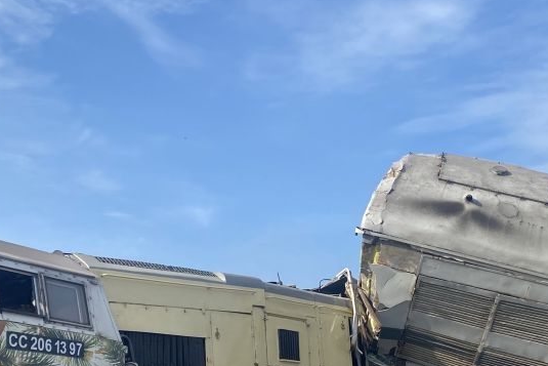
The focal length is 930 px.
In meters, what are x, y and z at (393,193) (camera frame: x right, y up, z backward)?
(1.42, -0.12, -10.92)

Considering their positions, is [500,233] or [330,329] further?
[330,329]

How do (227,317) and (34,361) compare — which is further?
(227,317)

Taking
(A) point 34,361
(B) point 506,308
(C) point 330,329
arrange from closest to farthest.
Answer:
(A) point 34,361 → (B) point 506,308 → (C) point 330,329

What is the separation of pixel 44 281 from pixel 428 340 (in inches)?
180

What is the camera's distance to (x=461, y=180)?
1100 cm

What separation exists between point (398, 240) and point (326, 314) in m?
2.24

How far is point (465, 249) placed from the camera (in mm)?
10336

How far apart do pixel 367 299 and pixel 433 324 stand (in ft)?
3.56

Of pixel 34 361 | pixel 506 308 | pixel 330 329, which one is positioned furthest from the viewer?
pixel 330 329

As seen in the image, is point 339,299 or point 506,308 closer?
point 506,308

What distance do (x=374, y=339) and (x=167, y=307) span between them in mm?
2622

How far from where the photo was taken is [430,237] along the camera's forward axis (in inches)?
412

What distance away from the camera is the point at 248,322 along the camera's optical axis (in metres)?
11.3

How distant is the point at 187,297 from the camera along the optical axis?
10844 millimetres

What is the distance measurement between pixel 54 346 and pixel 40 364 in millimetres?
233

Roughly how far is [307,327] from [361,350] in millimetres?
821

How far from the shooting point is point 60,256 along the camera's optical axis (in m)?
9.56

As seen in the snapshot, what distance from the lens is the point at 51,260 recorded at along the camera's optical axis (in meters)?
8.89

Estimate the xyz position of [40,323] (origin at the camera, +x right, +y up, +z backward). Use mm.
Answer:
(-2032, -1232, -8227)

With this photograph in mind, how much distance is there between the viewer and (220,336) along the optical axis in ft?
36.0

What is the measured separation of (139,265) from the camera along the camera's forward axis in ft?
35.7

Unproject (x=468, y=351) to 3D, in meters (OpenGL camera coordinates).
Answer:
(2.26, -1.96, -10.60)
